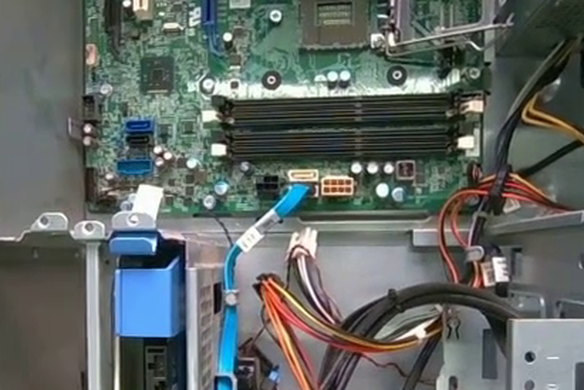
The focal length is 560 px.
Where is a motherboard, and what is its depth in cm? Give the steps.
Location: (262, 59)
Edges: (85, 71), (485, 71)
Apparent size = 485 − 85 = 400 px
Physical size ≈ 24.8 cm
Depth = focal length × physical size / apparent size = 560 × 24.8 / 400 = 34.7 cm
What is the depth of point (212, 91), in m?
0.355
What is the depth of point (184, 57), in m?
0.357
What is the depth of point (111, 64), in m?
0.363
